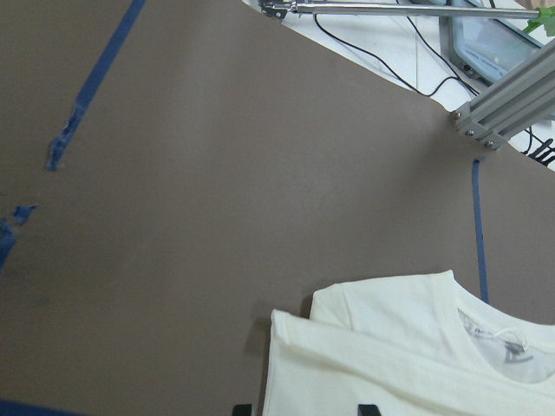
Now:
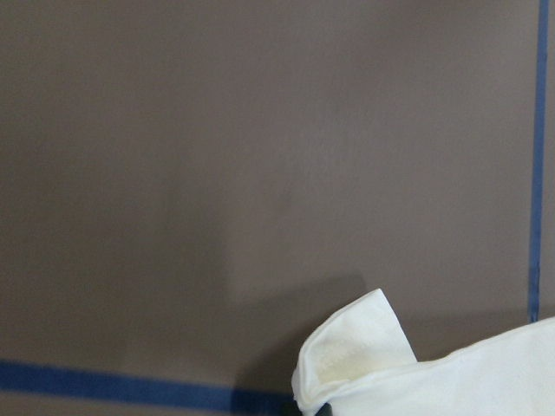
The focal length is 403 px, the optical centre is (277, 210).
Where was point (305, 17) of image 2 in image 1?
[334, 209]
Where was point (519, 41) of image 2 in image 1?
[466, 217]
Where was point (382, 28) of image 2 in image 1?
[380, 213]
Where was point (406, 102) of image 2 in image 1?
[398, 261]
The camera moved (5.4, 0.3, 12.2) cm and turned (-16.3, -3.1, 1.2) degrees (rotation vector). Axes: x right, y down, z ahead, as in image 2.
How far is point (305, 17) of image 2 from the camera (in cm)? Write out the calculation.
Same point in image 1: (334, 209)
Lens distortion: small
Corrected for the turn = (334, 209) rotated by (16.3, 3.1, -1.2) degrees = (358, 89)
Disparity in y = 89 − 17 = 72 px
Pixels from centre = 89 − 210 = -121 px
Depth = (focal length × move down − pixels from centre × move ahead) ÷ disparity = (403 × 0.3 − (-121) × 12.2) ÷ 72 = (120.9 − (-1476.2)) ÷ 72 = 1597.1 ÷ 72 = 22.2 cm
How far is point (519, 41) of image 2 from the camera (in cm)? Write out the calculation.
Same point in image 1: (466, 217)
Lens distortion: small
Corrected for the turn = (466, 217) rotated by (16.3, 3.1, -1.2) degrees = (500, 94)
Disparity in y = 94 − 41 = 53 px
Pixels from centre = 94 − 210 = -116 px
Depth = (focal length × move down − pixels from centre × move ahead) ÷ disparity = (403 × 0.3 − (-116) × 12.2) ÷ 53 = (120.9 − (-1415.2)) ÷ 53 = 1536.1 ÷ 53 = 29.0 cm
